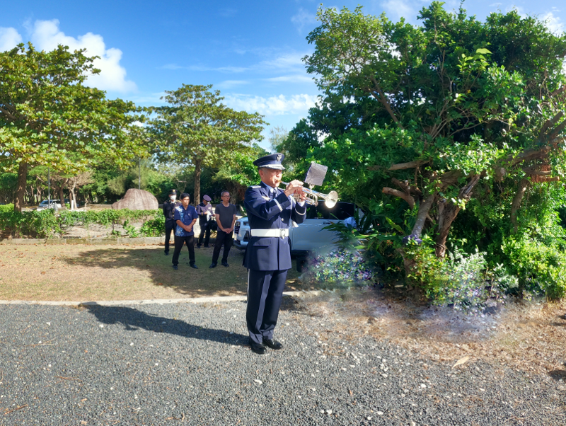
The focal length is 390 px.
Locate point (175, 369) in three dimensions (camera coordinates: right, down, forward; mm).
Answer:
(-1023, 1486, 3652)

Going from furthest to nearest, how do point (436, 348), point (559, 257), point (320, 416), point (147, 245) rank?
1. point (147, 245)
2. point (559, 257)
3. point (436, 348)
4. point (320, 416)

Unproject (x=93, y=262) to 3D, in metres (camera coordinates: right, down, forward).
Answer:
(-4.64, 1.22, 9.40)

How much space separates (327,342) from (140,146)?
12.8 m

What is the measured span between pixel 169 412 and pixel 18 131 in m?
11.7

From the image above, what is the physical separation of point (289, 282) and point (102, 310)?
10.9 ft

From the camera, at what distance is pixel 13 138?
35.7 ft

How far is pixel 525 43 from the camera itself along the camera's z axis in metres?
6.33

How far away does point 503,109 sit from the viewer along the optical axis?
5.88m

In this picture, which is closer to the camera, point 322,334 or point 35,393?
point 35,393

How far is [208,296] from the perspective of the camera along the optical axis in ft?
21.0

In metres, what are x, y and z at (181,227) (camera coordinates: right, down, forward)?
(-2.31, 0.33, 8.75)

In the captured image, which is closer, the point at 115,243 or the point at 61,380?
the point at 61,380

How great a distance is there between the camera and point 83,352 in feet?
13.1

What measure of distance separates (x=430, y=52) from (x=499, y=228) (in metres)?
3.14

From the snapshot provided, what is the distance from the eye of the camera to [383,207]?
682 cm

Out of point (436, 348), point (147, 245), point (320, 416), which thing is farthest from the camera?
point (147, 245)

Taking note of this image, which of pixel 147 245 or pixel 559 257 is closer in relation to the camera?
pixel 559 257

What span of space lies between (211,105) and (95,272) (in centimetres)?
2661

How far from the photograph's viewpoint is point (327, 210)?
945 cm

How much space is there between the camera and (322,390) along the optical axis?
10.9 ft

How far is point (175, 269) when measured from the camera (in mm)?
8773

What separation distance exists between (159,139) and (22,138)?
20.8 metres
